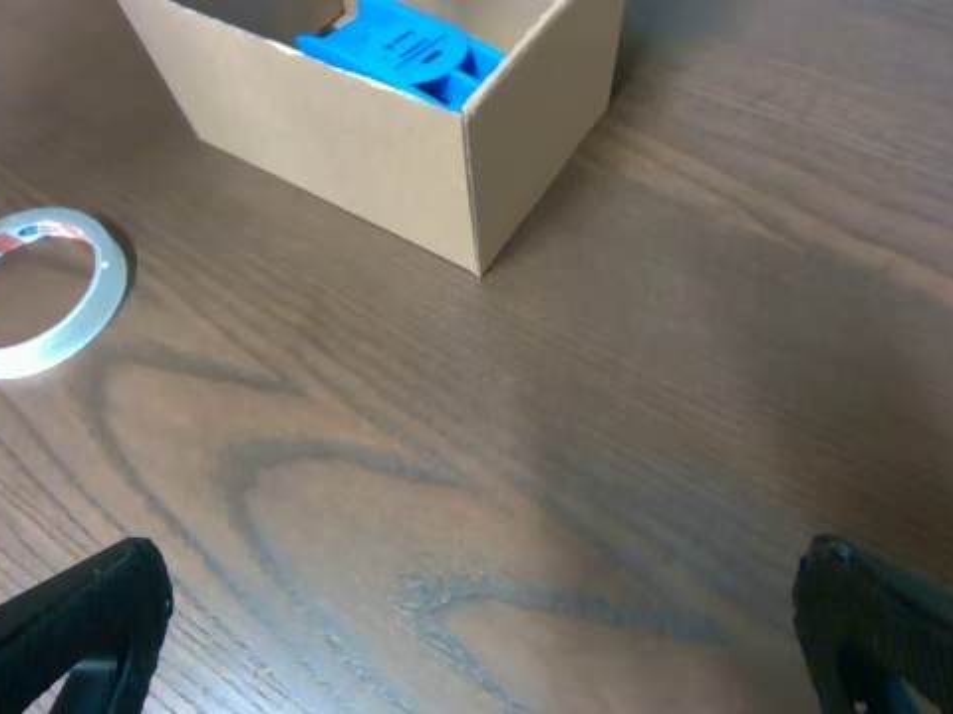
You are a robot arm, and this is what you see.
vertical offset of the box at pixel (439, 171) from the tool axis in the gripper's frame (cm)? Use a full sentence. In the gripper frame, the vertical correction needed to align with the box at pixel (439, 171) is 3 cm up.
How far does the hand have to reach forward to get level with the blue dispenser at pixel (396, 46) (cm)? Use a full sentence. Counting only the direction the gripper points, the blue dispenser at pixel (396, 46) is ahead of the jaw tips by 31 cm.
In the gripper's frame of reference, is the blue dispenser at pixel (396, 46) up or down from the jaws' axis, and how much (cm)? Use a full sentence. For the arm to point straight at the blue dispenser at pixel (396, 46), its up/down shift in the gripper's own frame is 8 cm up.
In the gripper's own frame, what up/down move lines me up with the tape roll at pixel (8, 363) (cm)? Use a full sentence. The gripper's vertical error to the tape roll at pixel (8, 363), expressed in its own frame, is 6 cm down.
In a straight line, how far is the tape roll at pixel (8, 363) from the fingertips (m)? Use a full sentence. The gap between the jaw tips and the tape roll at pixel (8, 363) is about 0.30 m.
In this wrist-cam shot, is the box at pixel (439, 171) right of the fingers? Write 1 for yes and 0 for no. 0
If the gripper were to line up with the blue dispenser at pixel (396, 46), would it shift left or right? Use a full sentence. To center on the blue dispenser at pixel (396, 46), the arm must translate left.
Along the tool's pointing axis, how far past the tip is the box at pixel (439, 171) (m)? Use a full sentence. Counting only the direction the gripper points, the box at pixel (439, 171) is ahead of the jaw tips by 0.19 m.
